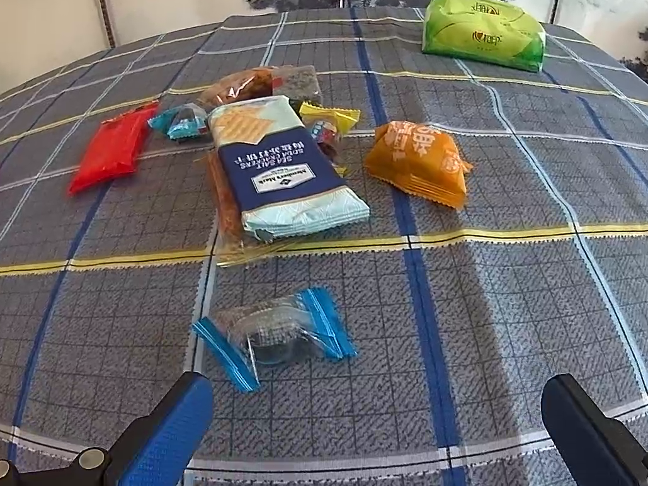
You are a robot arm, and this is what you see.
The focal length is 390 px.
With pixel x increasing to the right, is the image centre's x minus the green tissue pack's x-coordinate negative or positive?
Negative.

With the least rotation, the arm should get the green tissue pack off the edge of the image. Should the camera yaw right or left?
Left.

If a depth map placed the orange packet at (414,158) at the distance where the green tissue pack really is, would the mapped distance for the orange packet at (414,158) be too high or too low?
Too high.

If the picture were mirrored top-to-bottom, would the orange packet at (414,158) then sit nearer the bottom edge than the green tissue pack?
No.

